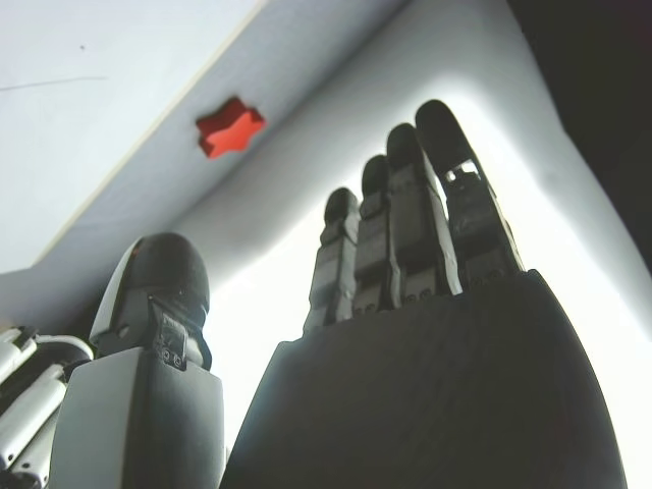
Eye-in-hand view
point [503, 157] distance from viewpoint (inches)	14.3
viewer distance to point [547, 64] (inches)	13.3
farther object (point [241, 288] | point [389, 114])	point [241, 288]
